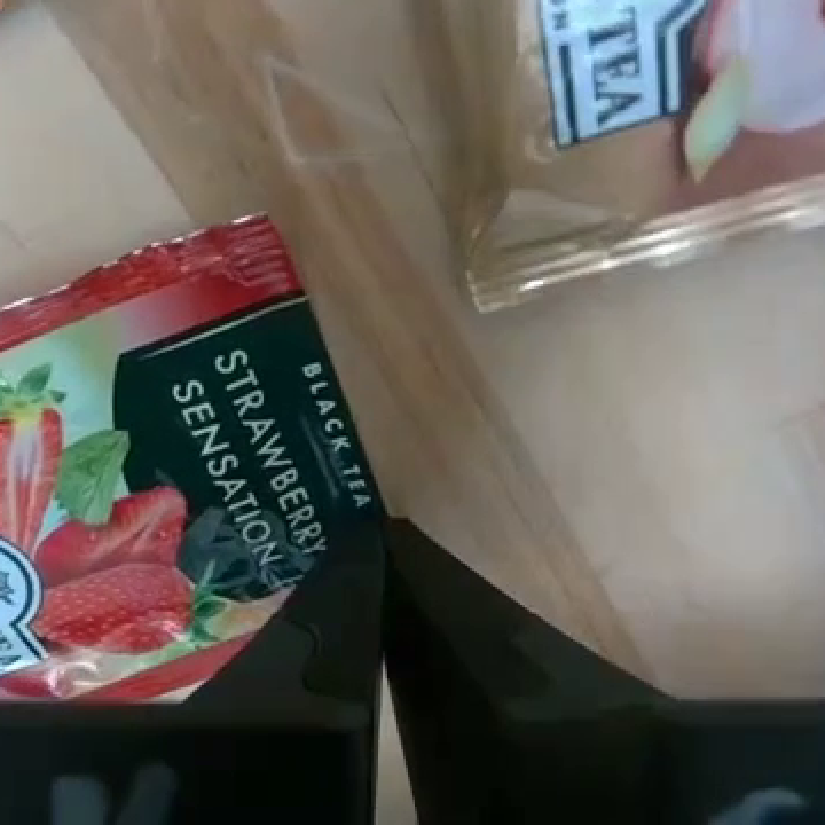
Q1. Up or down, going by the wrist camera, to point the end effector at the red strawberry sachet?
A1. Up, in the camera frame.

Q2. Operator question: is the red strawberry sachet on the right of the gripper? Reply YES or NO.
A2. NO

